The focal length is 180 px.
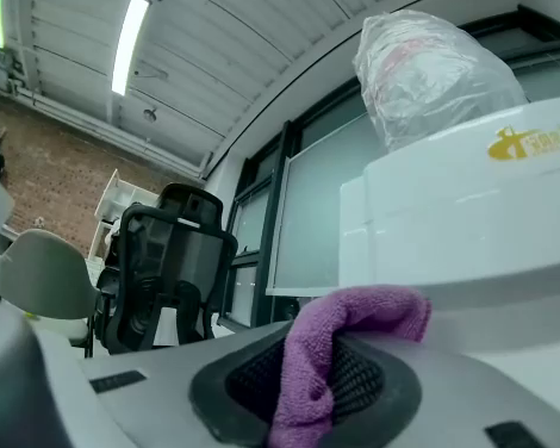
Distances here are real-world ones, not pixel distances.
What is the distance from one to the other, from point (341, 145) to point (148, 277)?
134.3 cm

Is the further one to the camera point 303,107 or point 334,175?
point 303,107

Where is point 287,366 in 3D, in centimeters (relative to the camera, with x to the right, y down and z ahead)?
(0.1, 6.7, 7.2)

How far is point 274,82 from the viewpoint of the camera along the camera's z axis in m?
1.700

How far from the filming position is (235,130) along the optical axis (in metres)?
2.274

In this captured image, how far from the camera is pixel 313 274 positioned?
1014 mm

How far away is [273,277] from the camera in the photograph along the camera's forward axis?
1283mm

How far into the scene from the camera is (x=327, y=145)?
52.04 inches

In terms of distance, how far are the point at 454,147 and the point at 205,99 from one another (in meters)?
2.660

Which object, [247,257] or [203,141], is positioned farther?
[203,141]

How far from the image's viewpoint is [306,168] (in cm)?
142.7

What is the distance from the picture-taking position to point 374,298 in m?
0.079

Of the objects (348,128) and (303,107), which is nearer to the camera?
(348,128)

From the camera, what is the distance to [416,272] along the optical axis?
0.258 feet

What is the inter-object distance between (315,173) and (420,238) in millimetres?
1311

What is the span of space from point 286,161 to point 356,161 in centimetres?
80.0

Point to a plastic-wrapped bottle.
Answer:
(433, 63)

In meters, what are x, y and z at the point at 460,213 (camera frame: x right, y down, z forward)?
(0.095, -0.007, 0.067)
